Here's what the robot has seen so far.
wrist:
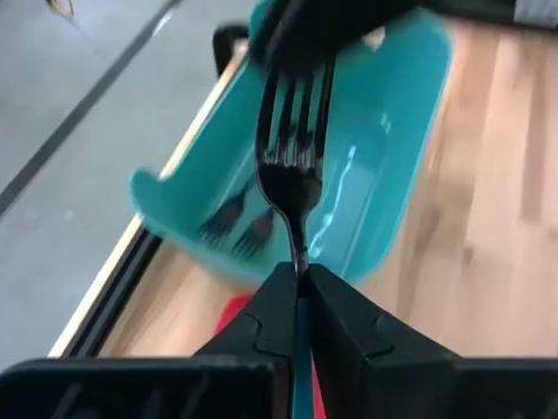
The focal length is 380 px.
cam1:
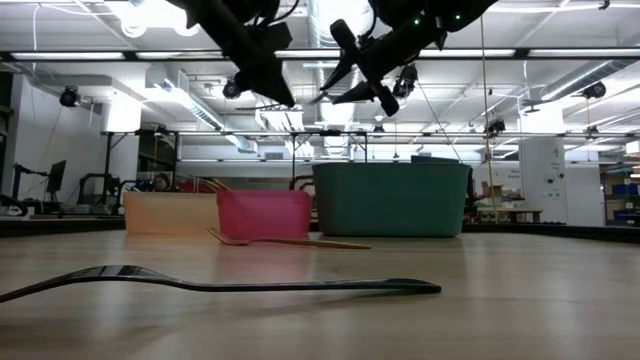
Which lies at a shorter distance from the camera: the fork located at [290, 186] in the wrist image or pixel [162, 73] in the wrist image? the fork located at [290, 186] in the wrist image
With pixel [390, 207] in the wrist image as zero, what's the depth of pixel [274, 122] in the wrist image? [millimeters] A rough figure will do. about -180 mm
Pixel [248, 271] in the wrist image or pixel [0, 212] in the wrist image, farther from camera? pixel [0, 212] in the wrist image
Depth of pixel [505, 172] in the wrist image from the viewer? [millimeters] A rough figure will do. about 393 mm
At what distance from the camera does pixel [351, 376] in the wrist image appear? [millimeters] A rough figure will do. about 66 mm
